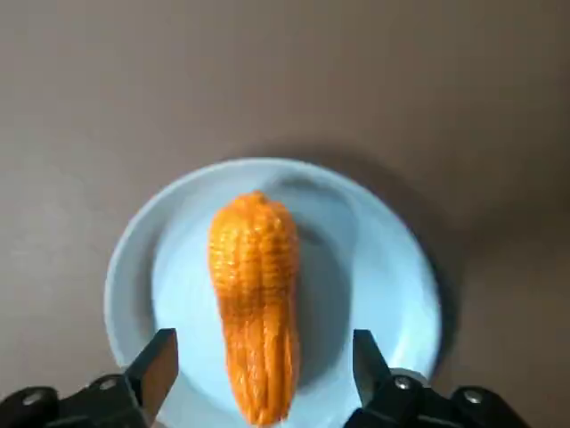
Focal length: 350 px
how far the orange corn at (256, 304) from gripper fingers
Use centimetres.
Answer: approx. 1.5 cm
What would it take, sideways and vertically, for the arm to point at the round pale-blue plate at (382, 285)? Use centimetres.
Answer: right 6.2 cm / up 1.1 cm
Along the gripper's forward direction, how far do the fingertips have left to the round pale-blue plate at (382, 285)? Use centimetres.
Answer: approx. 3.8 cm
